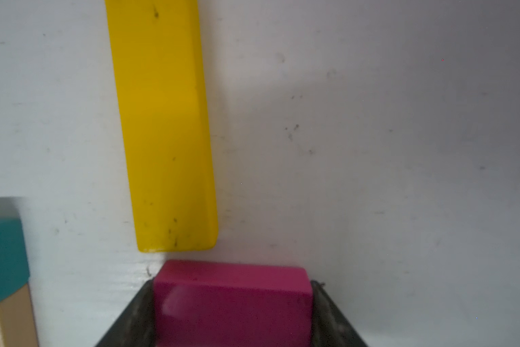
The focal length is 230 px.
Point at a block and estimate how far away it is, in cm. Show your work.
Position in the image: (152, 13)
Edges: (120, 116), (206, 106)
Span in the image = √((206 − 120)² + (116 − 106)²) = 87 px
True span ≈ 3.0 cm
Depth = focal length × true span / span in the image = 230 × 3.0 / 87 = 7.9 cm
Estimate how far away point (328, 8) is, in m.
0.081
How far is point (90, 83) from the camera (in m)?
0.089
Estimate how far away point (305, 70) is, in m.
0.084
